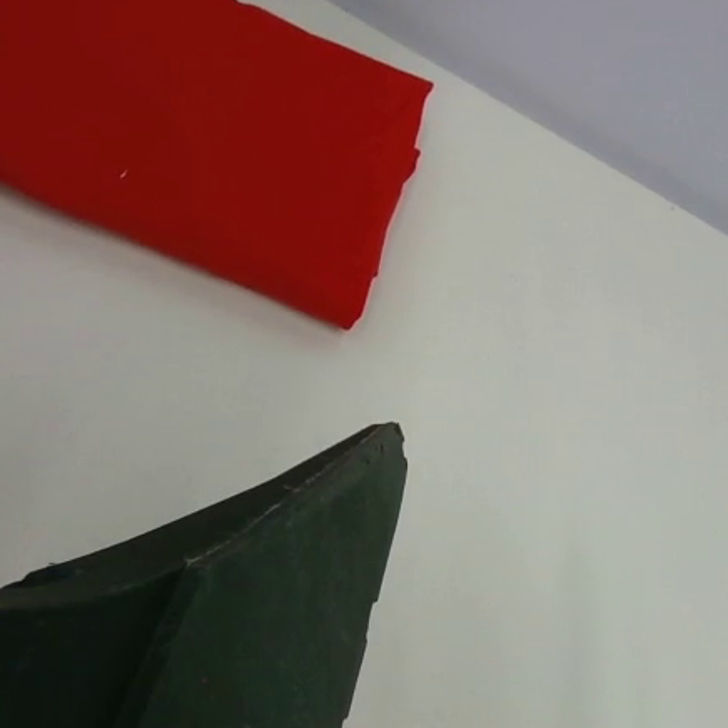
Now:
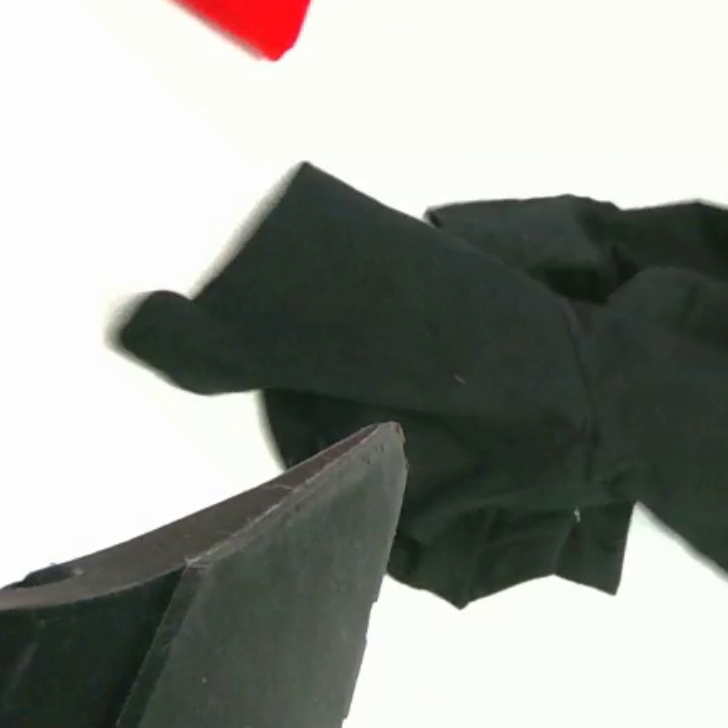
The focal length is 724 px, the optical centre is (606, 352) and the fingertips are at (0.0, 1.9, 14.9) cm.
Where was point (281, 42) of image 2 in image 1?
[348, 314]
